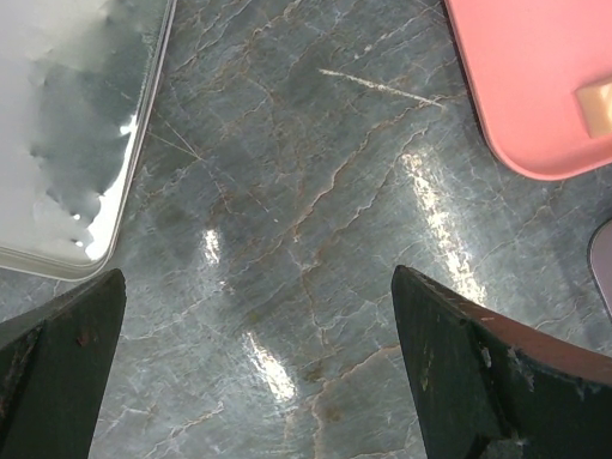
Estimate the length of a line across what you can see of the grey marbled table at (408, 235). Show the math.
Actual size ≈ 24.6 cm
Endpoints: (128, 205), (586, 255)
Size in pixels = √((586 − 128)² + (255 − 205)²) = 461 px
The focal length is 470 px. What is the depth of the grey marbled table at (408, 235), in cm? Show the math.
Distance from the camera = focal length × actual size / size in pixels = 470 × 24.6 / 461 = 25.1 cm
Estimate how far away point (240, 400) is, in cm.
25.8
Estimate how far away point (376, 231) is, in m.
0.248
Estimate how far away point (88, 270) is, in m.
0.247
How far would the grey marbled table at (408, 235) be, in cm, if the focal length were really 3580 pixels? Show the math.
Distance from the camera = focal length × actual size / size in pixels = 3580 × 24.6 / 461 = 191.0 cm
